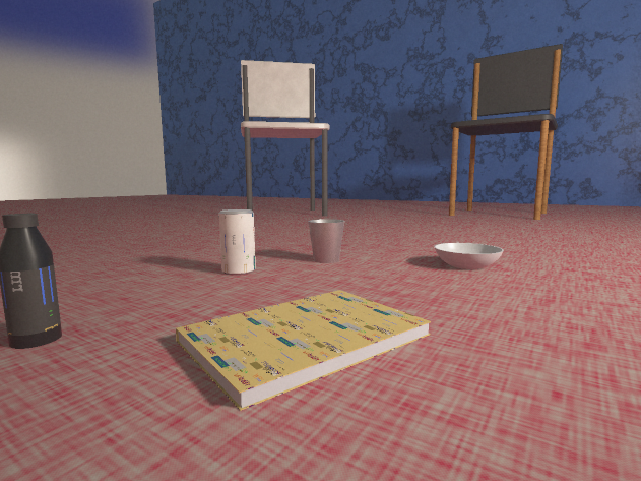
| nearer the camera, the spot at pixel [513, 231] or the bowl at pixel [467, 258] | The bowl at pixel [467, 258]. |
| depth of the book at pixel [295, 343] | 379mm. |
| depth at the cup at pixel [326, 239] | 804mm. |
| depth of the spot at pixel [273, 103] | 2174mm. |
